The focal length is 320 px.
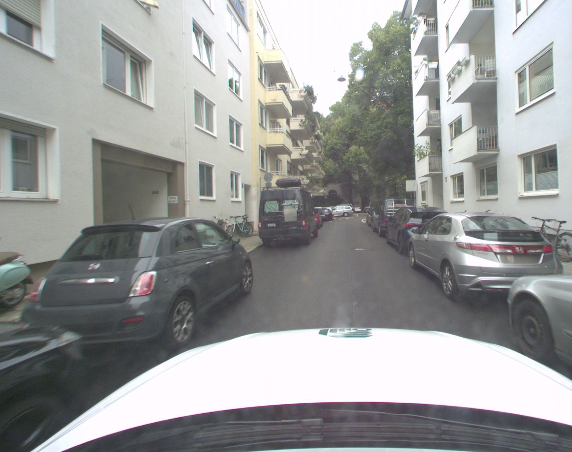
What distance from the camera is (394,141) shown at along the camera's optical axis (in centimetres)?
3239

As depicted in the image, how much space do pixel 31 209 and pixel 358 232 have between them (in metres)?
14.3

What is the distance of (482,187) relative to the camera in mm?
12590

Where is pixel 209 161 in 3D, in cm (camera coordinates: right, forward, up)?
(-309, 1422, 268)

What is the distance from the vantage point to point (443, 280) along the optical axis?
5225mm

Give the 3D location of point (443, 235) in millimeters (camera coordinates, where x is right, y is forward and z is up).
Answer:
(2946, 5661, -190)

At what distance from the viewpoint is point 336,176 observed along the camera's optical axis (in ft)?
183

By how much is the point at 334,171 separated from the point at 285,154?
31804mm

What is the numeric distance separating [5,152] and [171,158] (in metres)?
4.97

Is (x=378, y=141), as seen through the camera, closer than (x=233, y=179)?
No

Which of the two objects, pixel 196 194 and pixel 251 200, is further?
pixel 251 200

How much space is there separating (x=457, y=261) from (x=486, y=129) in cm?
1091

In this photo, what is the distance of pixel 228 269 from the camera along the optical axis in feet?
17.4

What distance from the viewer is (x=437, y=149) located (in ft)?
63.4

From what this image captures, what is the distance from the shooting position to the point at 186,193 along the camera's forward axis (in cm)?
1246

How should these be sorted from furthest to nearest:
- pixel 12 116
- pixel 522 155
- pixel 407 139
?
pixel 407 139
pixel 522 155
pixel 12 116

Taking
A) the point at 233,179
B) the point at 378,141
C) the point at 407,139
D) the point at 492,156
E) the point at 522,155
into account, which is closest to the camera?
the point at 522,155

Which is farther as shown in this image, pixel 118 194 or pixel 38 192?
pixel 118 194

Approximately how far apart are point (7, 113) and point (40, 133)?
89cm

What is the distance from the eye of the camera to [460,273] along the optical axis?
4703mm

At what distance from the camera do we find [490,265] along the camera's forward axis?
176 inches

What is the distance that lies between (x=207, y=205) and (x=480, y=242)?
37.4ft

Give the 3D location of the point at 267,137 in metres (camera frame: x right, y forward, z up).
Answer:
(-1.08, 22.06, 5.89)
